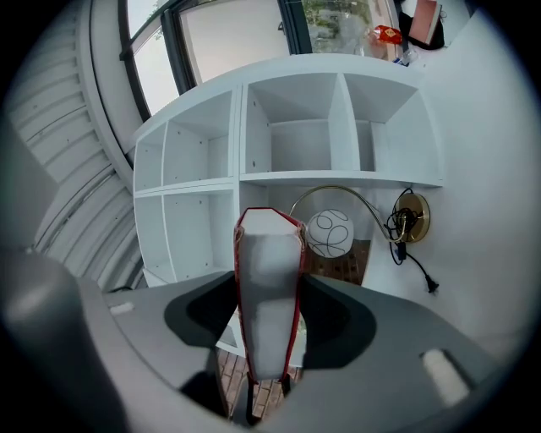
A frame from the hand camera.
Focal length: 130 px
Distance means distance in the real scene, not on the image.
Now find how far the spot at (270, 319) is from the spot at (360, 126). About 70.1 cm apart.
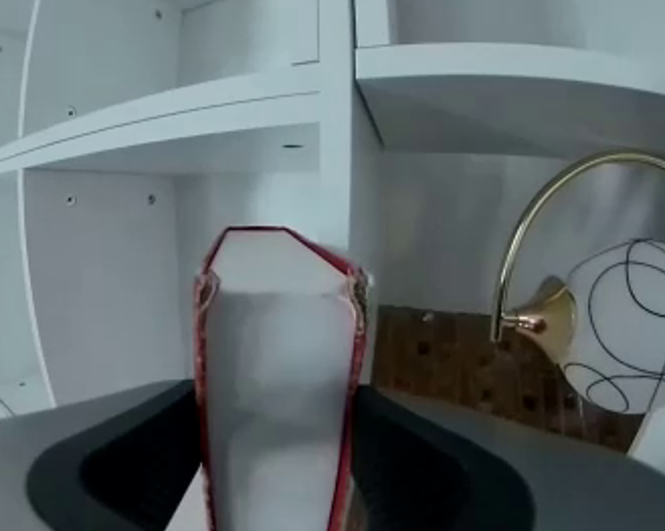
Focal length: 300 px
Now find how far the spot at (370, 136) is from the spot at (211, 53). About 36.3 cm apart.
